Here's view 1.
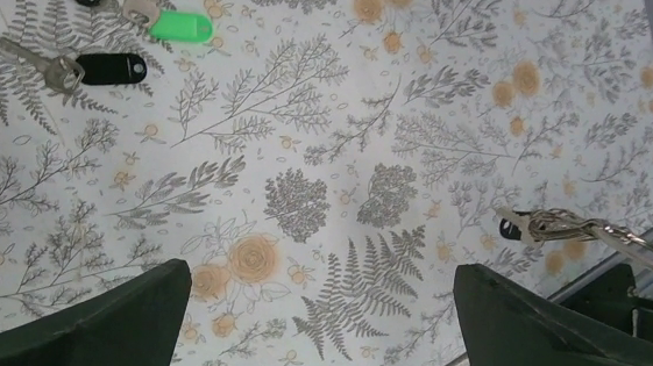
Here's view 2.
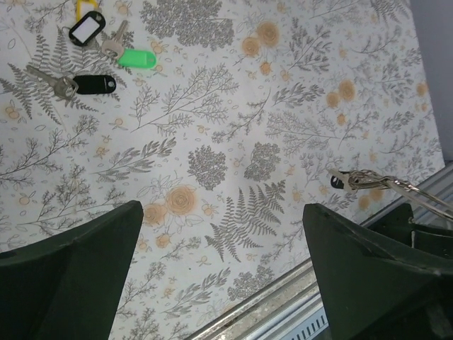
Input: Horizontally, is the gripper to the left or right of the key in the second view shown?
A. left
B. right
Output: B
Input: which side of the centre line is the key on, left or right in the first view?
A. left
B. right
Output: A
